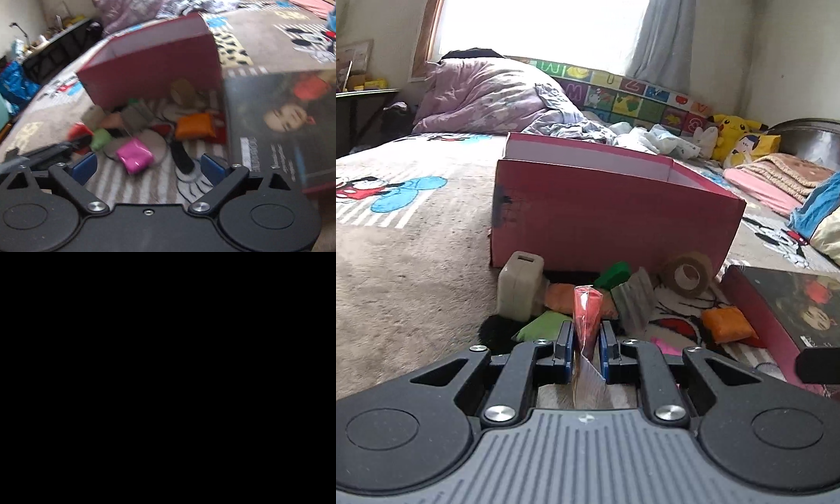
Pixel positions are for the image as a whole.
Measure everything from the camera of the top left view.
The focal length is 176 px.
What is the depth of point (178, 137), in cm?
24.4
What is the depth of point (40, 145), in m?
0.374
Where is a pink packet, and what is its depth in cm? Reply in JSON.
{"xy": [135, 155], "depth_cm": 24.1}
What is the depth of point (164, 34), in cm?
43.6
